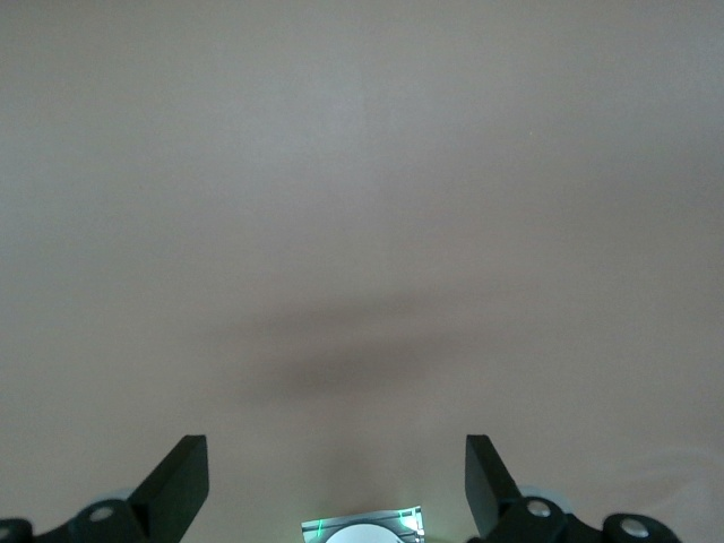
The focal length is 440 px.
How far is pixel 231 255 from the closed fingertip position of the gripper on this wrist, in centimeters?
49.1

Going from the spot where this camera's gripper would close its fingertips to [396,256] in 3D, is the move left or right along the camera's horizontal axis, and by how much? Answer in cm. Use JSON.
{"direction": "right", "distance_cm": 5.4}

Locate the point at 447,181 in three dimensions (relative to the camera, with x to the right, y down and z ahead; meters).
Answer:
(0.113, -0.131, 0.605)

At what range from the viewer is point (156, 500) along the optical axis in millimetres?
114

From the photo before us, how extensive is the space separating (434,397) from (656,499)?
1.370ft

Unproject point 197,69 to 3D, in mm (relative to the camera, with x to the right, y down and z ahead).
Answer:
(-219, -269, 566)

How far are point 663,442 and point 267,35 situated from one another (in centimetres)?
84.5

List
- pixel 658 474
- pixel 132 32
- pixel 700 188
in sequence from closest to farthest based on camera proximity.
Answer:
pixel 132 32 → pixel 700 188 → pixel 658 474

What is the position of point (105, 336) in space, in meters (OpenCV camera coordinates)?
(-0.375, 0.087, 0.628)

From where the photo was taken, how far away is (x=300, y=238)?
612 mm

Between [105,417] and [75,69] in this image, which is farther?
[105,417]

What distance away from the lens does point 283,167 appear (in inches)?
23.37

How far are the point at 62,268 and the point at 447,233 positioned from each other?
21.29 inches

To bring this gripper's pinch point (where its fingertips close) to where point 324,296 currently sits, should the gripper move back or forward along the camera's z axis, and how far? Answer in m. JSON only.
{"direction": "forward", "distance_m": 0.464}

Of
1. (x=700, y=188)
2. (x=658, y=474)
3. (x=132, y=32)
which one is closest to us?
(x=132, y=32)

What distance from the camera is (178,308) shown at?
624mm

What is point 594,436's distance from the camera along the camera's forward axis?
68.7cm

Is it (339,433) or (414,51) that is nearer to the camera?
(414,51)

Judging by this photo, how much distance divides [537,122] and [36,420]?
841 mm

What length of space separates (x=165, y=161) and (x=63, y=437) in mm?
443

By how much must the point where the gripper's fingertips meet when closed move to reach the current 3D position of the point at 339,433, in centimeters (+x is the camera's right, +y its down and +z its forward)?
(-2.9, 17.9, 50.5)

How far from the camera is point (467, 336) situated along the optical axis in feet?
2.127

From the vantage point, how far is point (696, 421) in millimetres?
690

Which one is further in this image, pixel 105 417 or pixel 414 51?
pixel 105 417

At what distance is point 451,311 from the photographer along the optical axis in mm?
640

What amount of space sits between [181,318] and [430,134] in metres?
0.435

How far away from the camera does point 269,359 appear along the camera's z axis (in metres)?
0.643
